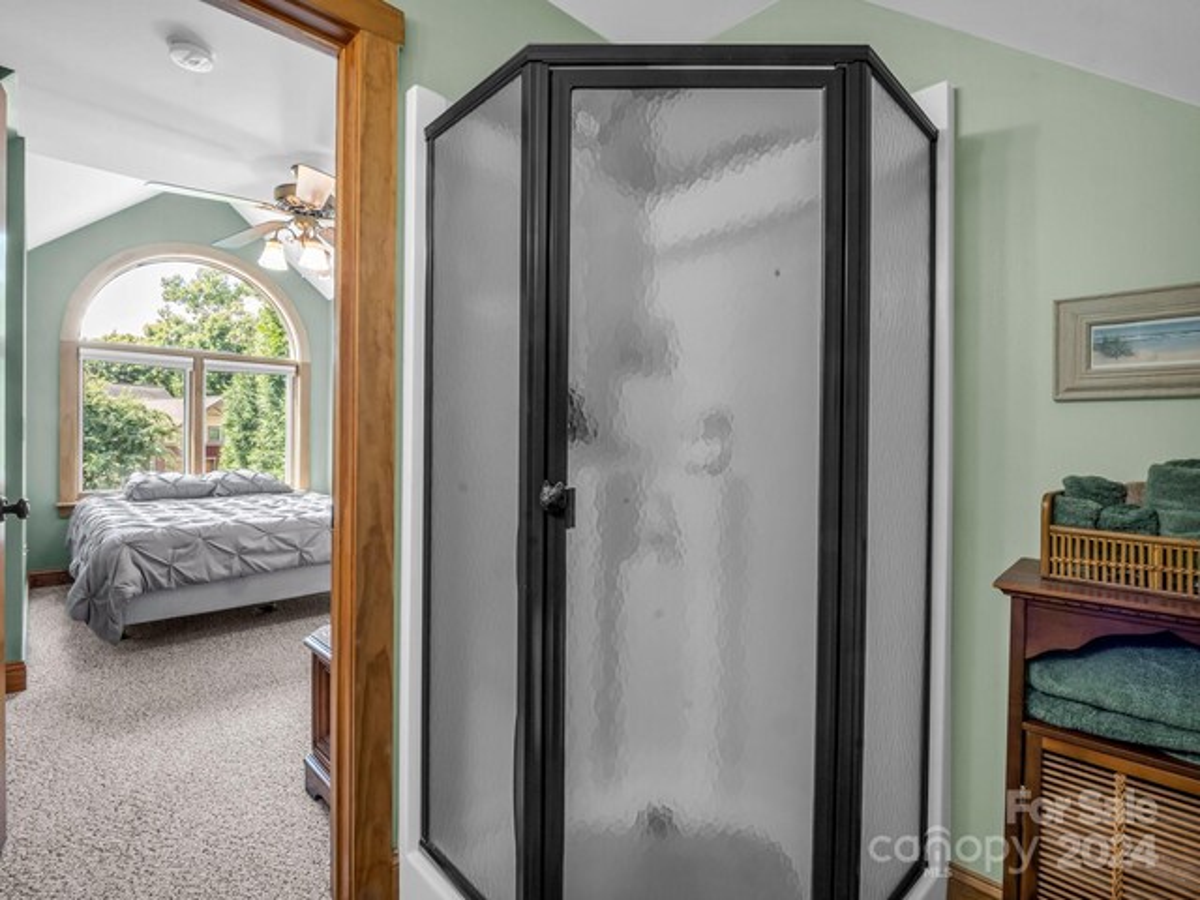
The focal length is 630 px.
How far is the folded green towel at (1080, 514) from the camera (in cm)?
120.2
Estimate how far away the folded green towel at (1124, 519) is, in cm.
114.9
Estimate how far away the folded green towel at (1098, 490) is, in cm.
122.6
